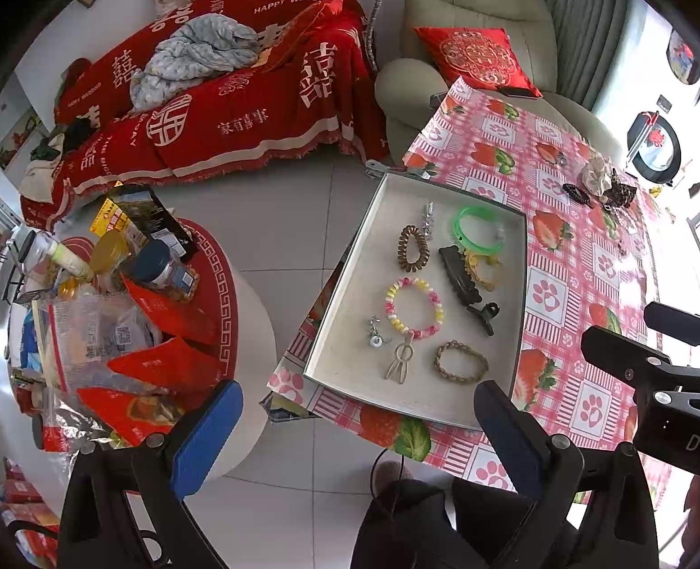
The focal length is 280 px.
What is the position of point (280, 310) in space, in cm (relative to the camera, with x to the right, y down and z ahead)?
(-23.6, 8.6, 91.5)

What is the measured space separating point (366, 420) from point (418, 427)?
0.055m

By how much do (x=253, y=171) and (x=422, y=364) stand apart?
4.038 feet

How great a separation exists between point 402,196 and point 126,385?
57.2 cm

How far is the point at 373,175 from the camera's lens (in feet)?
1.464

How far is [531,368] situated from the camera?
0.271 m

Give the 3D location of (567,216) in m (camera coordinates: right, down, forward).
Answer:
(0.371, -0.124, 0.361)

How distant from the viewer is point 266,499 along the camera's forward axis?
657 mm

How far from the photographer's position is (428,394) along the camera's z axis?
266mm

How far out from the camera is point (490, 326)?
0.922 feet

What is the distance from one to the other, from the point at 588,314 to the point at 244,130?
121.3 cm

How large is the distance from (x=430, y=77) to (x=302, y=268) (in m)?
0.811

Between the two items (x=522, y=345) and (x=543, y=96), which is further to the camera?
(x=543, y=96)

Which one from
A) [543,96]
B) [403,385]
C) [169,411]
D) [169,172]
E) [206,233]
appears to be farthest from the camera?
[169,172]

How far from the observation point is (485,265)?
1.064 feet

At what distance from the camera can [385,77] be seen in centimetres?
70.5

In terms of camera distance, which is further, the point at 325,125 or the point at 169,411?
the point at 325,125

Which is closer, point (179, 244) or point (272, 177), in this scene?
point (179, 244)

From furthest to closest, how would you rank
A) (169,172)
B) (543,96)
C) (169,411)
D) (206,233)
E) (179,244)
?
1. (169,172)
2. (543,96)
3. (206,233)
4. (179,244)
5. (169,411)

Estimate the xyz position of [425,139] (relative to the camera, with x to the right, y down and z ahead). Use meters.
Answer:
(0.133, -0.264, 0.440)

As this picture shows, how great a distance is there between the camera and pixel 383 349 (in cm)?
29.1

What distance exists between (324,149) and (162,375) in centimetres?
116.7

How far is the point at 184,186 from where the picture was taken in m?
1.217
